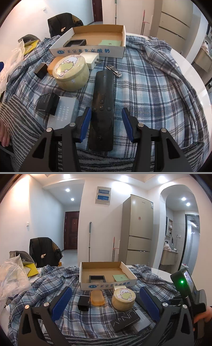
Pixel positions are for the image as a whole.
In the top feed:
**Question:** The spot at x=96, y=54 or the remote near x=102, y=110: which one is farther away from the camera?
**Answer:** The spot at x=96, y=54.

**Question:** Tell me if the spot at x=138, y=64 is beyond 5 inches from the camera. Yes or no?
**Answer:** Yes.

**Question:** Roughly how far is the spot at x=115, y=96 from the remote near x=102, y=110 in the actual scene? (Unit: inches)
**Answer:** 1.7 inches.

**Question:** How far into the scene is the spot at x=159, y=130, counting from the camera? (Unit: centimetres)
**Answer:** 6.1 centimetres.

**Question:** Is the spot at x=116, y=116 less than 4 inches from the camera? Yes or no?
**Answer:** No.

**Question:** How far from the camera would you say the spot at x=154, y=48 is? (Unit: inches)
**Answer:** 9.5 inches.

